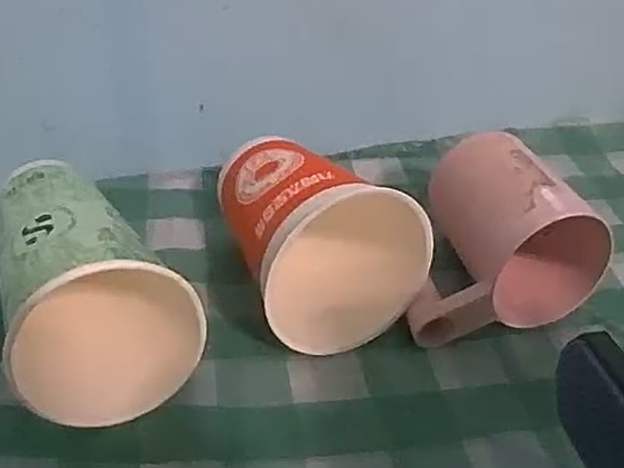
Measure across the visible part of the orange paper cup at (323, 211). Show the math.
True span ~ 11.0 cm
Edges: (295, 142), (374, 336)
Span in pixels = sqrt((374 - 295)**2 + (336 - 142)**2) = 209 px
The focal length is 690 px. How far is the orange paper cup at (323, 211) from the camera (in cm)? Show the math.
Depth = focal length * true span / span in pixels = 690 * 11.0 / 209 = 36.3 cm
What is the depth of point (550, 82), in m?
0.508
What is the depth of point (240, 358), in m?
0.328
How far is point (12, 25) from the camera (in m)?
0.393
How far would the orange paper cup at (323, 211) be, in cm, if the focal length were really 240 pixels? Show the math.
Depth = focal length * true span / span in pixels = 240 * 11.0 / 209 = 12.6 cm
